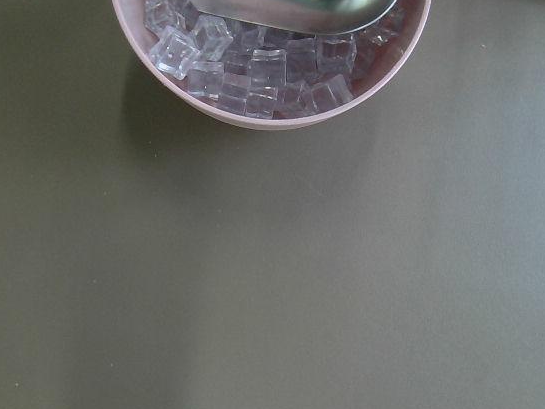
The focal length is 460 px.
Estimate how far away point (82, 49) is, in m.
0.37
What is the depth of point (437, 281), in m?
0.37
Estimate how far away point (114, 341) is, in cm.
35.4
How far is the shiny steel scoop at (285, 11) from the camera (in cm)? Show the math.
Physical size ≈ 12.2 cm
Opposite edges: (202, 11), (387, 11)
Size in pixels = 387 - 202 = 185 px
Distance from the camera = focal length · physical size / size in pixels = 460 · 12.2 / 185 = 30.3 cm
